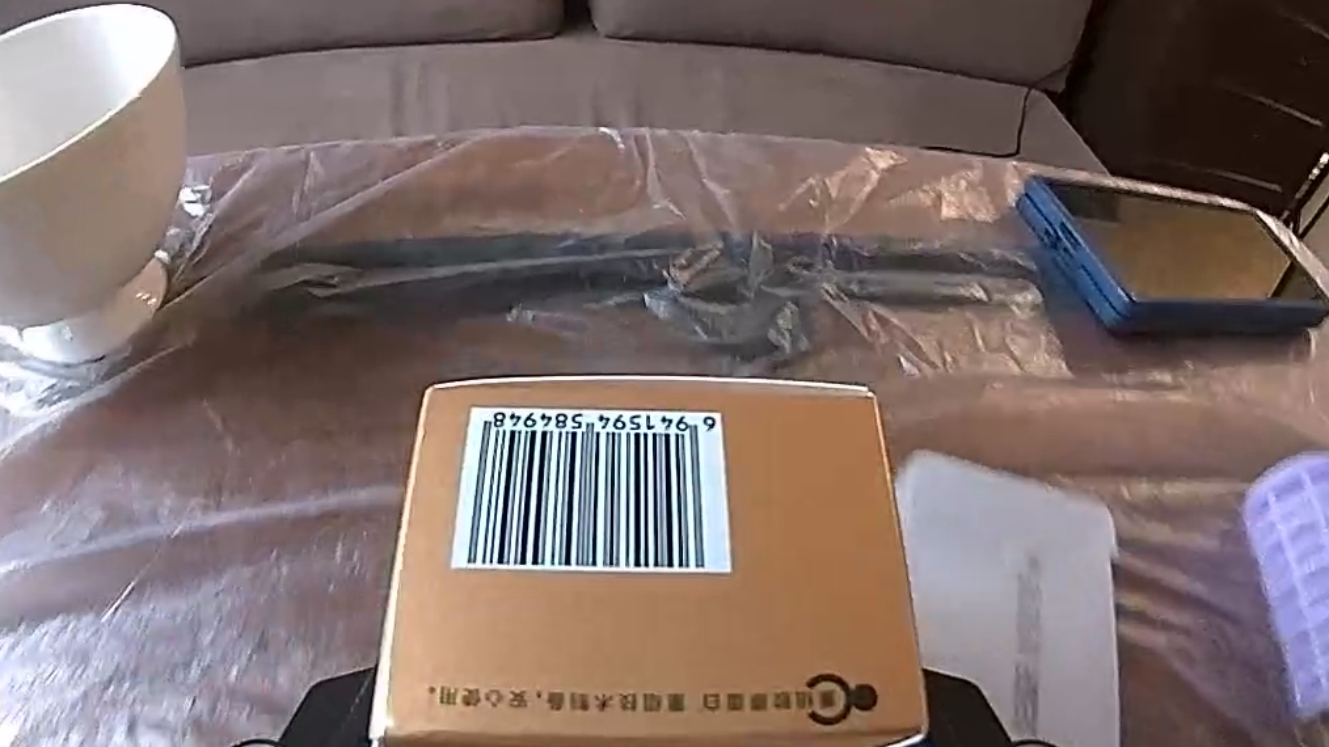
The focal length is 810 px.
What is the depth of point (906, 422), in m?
0.195
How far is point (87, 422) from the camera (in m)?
0.162
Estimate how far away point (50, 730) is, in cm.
12.0
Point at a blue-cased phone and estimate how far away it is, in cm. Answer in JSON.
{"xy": [1169, 260], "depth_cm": 23.9}
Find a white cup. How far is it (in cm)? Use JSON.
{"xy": [32, 181], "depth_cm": 11.6}
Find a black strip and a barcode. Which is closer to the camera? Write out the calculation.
Black strip: pixel (648, 266), depth ~ 21.5 cm
Barcode: pixel (594, 493), depth ~ 8.0 cm
Comparison: 8.0 < 21.5
Answer: barcode
